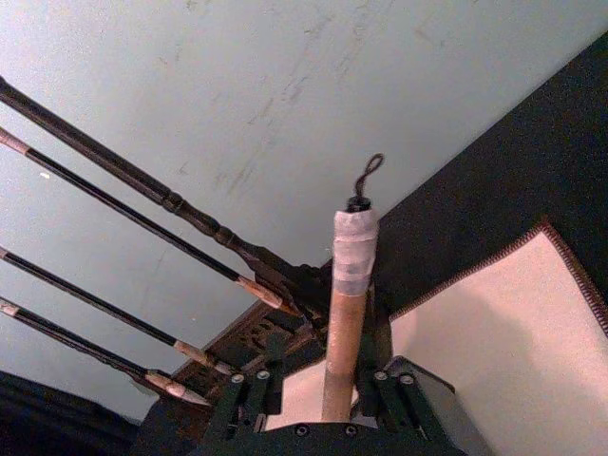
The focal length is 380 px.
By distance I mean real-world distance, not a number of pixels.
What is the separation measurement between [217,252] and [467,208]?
1.104 feet

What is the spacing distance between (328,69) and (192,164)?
7.51 inches

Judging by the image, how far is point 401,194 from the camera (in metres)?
0.423

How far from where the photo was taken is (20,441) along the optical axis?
83.1 cm

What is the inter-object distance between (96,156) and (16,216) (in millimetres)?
415

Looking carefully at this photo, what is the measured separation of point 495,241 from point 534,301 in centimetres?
6.2

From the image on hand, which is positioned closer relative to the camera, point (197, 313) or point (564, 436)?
point (564, 436)

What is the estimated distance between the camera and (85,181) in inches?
9.24

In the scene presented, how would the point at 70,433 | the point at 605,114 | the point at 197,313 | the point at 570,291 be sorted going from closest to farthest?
the point at 570,291, the point at 605,114, the point at 197,313, the point at 70,433

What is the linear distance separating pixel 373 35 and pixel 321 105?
79 millimetres

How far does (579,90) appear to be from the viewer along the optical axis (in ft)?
0.925

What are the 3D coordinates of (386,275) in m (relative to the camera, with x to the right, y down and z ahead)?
(0.082, 0.045, 0.363)

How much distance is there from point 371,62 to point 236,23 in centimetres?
12.7

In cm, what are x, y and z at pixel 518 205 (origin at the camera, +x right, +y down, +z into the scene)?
(15.7, -1.7, 27.1)

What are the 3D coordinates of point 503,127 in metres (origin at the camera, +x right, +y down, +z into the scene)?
(0.182, -0.091, 0.334)

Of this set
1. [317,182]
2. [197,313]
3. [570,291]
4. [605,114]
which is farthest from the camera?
[197,313]

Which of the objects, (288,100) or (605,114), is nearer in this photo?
(605,114)

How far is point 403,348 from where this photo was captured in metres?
0.288

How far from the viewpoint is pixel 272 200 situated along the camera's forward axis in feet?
1.489

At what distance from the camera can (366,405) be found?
0.425 feet

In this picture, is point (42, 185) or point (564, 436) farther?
point (42, 185)

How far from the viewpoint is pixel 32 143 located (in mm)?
444

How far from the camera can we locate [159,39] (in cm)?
34.9
